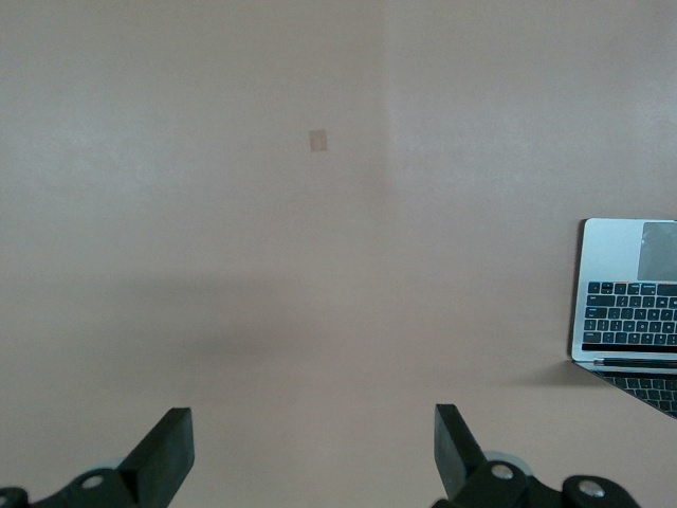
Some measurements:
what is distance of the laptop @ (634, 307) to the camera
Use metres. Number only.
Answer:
0.587
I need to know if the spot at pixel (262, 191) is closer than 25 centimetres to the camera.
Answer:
No
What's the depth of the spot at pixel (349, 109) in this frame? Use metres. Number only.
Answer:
0.567
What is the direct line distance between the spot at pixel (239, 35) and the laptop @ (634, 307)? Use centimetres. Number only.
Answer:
67.8
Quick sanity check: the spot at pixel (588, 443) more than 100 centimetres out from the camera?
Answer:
No
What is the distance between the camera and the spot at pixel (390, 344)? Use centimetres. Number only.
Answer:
60.8
